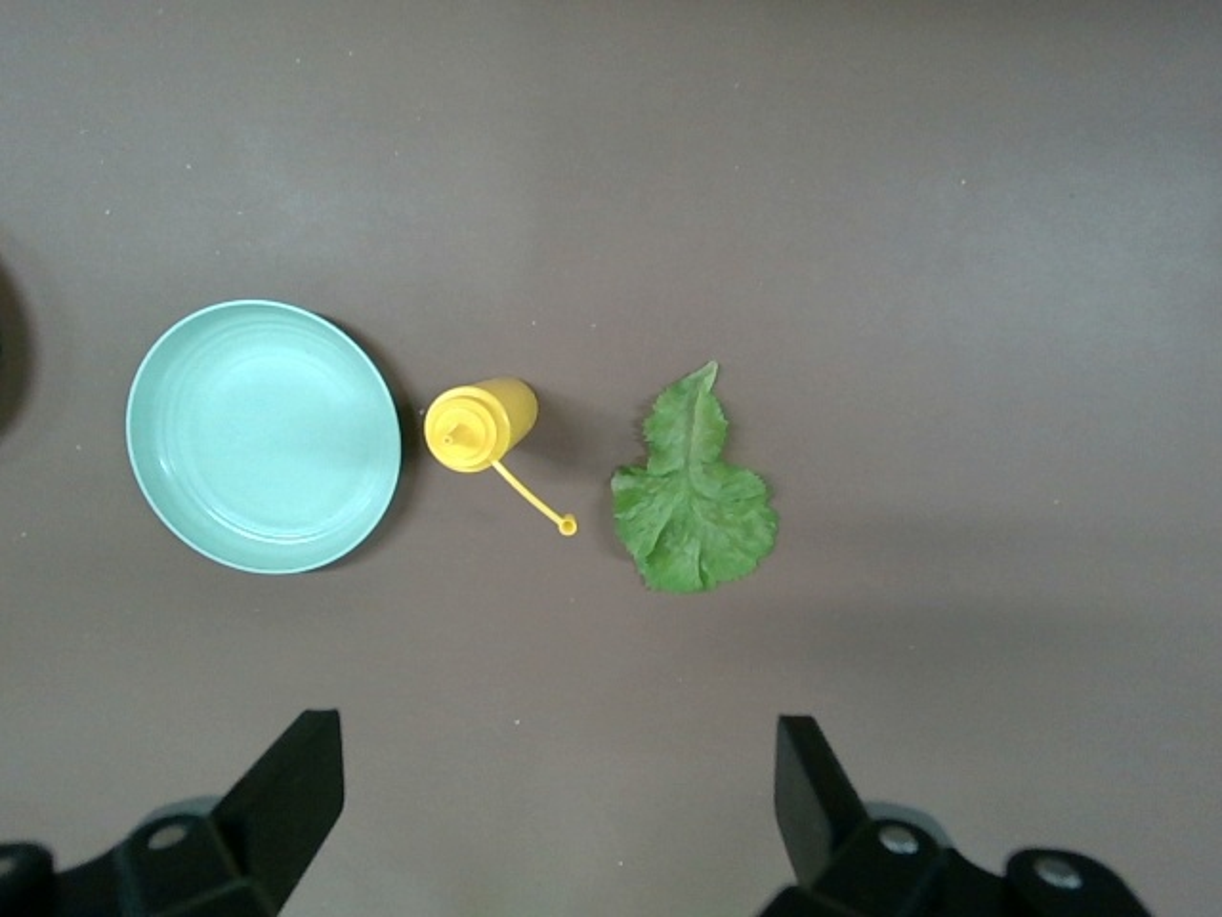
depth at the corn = No corn in view.
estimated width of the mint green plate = 19.9 centimeters.
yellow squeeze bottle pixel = [480, 425]
